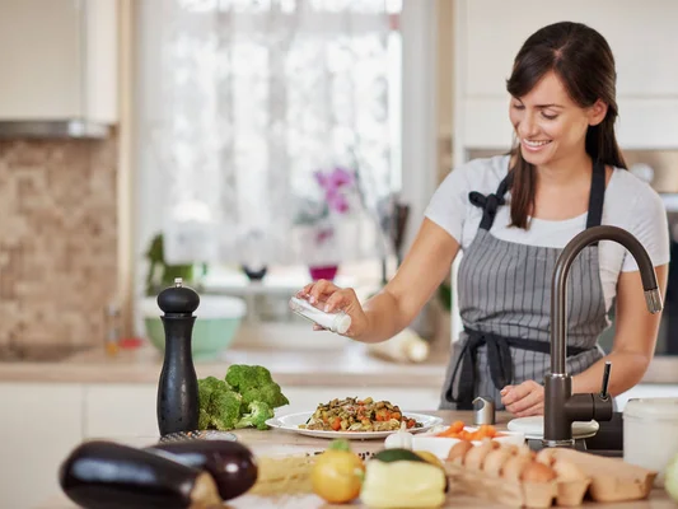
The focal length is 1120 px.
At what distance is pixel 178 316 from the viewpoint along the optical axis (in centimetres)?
185

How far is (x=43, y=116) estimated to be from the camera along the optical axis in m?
3.76

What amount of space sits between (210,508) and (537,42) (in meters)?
1.32

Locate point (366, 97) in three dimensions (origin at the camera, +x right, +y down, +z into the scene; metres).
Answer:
(0.10, -0.57, 4.04)

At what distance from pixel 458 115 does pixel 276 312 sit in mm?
1170

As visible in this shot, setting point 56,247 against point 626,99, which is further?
point 56,247

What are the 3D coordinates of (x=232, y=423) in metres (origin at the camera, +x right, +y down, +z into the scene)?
(-0.19, 0.30, 1.99)

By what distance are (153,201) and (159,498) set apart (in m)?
2.91

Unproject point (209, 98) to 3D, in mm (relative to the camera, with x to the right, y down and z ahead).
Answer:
(-468, -562, 4041)

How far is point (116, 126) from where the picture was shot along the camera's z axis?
4152 millimetres

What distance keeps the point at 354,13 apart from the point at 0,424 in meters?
1.87

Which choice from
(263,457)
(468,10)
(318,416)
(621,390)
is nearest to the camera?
(263,457)

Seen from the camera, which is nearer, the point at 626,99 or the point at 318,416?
the point at 318,416

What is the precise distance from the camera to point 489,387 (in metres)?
2.50

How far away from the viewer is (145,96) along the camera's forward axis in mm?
4176

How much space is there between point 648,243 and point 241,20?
6.73 ft

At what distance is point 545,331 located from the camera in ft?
7.97

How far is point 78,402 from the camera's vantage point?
140 inches

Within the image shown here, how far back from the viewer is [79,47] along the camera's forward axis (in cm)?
374

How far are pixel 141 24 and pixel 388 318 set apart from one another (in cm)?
218

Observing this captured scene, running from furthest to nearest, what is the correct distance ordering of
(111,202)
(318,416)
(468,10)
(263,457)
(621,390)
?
(111,202) > (468,10) > (621,390) > (318,416) > (263,457)

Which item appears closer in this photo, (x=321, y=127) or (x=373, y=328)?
(x=373, y=328)

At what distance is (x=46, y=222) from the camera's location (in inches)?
166
